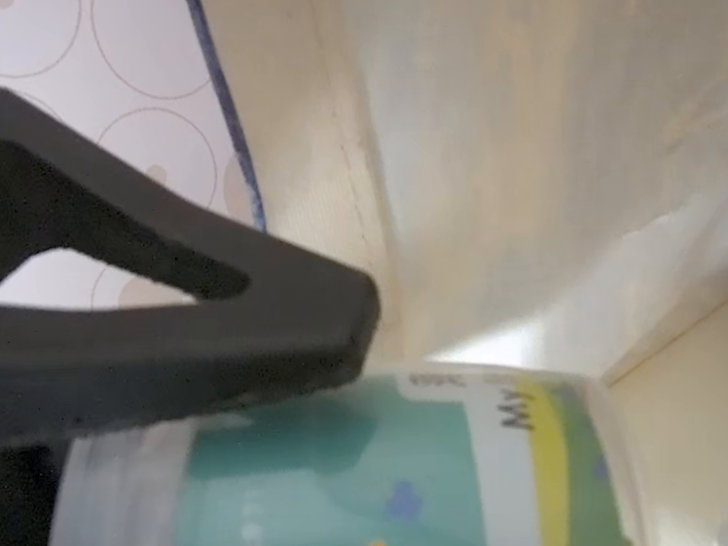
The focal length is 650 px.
Q1. Taking depth into account, what's the distance between the surface at 198,343 and the surface at 381,452 (inches)?
A1. Around 0.9 inches.

Q2. Depth to the surface at 93,160, please. In inches, please.
A2. Around 4.0 inches.

Q3. What's the as-the-crow-flies distance from the surface at 93,160 to the surface at 304,367 (inches)?
A3. Estimated: 2.0 inches.

